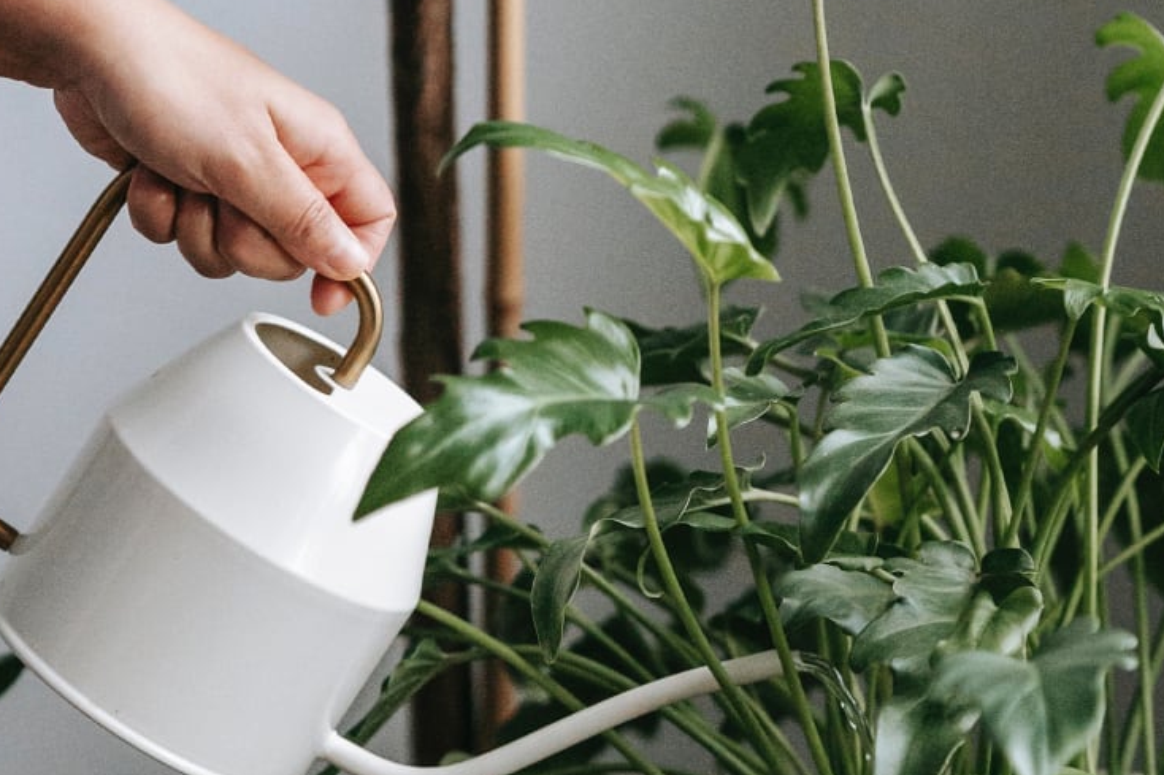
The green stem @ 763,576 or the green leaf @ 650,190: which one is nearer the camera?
Should be the green leaf.

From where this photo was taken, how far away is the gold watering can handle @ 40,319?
About 77.5 cm from the camera.

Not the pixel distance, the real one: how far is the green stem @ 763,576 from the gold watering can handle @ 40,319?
approx 28.3 cm

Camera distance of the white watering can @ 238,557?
Maybe 69.3 cm.

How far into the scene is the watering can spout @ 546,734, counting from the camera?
Depth: 74.0 cm.

